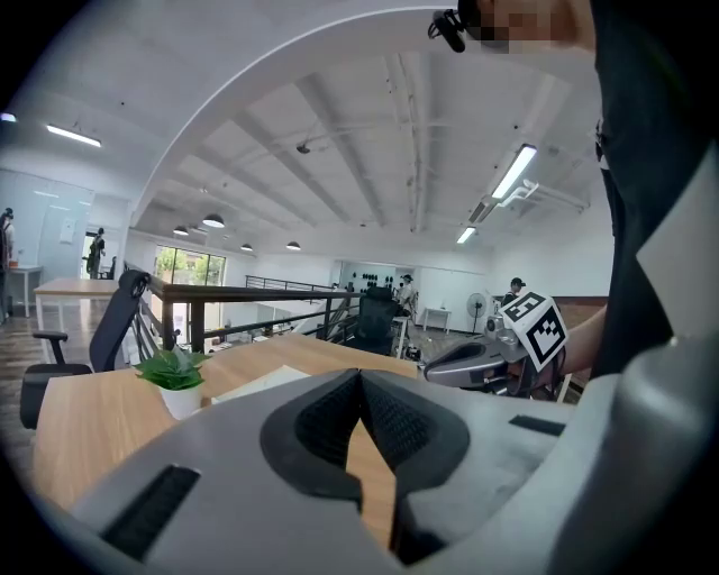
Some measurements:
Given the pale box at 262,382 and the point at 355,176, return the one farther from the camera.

The point at 355,176.

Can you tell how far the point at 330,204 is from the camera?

15.8 feet.

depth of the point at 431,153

7.7 feet.

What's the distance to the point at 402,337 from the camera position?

8.5 feet.

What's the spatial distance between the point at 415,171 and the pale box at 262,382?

11.6 feet.

